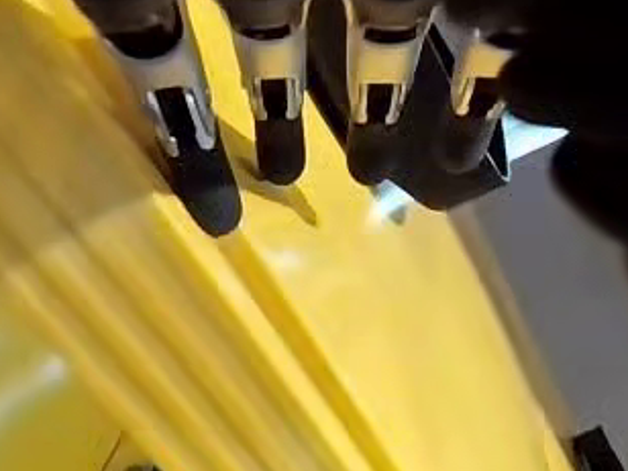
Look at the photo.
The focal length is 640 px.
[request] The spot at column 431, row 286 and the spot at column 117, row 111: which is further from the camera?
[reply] spot at column 431, row 286
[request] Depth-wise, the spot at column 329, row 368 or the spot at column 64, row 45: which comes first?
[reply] spot at column 64, row 45
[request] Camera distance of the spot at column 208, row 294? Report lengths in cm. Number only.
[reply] 13.6
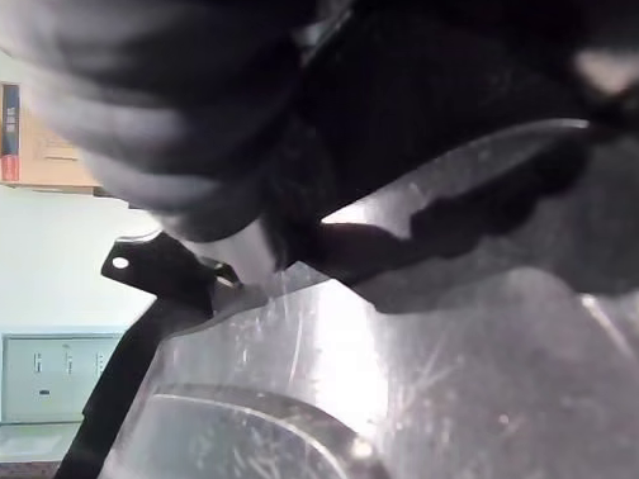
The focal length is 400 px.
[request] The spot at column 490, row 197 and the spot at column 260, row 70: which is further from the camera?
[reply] spot at column 490, row 197
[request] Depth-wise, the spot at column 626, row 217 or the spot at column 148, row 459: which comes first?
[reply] spot at column 626, row 217
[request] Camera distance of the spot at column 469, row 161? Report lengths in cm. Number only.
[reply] 8.8
